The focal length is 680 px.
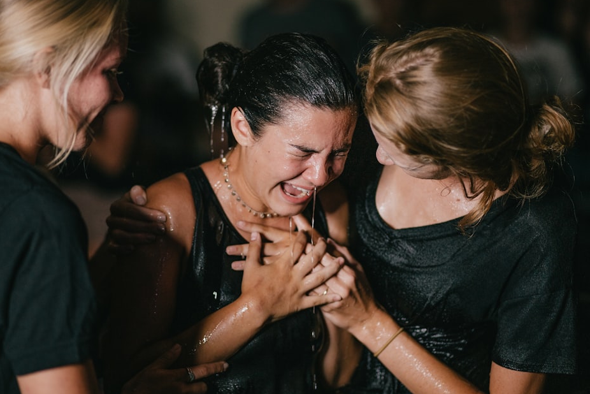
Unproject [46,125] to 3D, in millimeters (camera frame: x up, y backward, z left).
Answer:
(132, -1256, 460)

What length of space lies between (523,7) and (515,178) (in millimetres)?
2661

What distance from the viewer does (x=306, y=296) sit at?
1.70 meters

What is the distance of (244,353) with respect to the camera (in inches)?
66.8

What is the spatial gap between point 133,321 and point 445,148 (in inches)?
32.3

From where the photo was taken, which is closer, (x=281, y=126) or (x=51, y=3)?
(x=51, y=3)

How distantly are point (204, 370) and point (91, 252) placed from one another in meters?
1.06

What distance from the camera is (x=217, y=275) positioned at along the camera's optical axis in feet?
5.61

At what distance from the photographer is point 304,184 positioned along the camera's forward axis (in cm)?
165

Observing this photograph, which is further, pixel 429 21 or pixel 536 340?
pixel 429 21

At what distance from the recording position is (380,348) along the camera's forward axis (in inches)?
68.1

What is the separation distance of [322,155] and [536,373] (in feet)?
2.38

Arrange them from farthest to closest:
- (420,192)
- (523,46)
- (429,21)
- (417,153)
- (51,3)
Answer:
(429,21) > (523,46) > (420,192) > (417,153) > (51,3)

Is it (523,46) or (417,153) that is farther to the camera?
(523,46)

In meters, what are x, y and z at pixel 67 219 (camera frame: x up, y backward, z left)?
(-0.04, -1.10, 0.37)

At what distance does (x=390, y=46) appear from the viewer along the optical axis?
1554mm

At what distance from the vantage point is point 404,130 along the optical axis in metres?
1.45

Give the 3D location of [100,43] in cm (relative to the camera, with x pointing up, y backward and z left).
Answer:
(28, -123, 35)

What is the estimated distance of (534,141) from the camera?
60.4 inches

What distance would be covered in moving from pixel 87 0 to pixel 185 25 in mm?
3876

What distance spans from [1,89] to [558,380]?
1.44m

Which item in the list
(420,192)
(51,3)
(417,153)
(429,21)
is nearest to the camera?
(51,3)

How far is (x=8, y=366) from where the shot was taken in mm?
1164
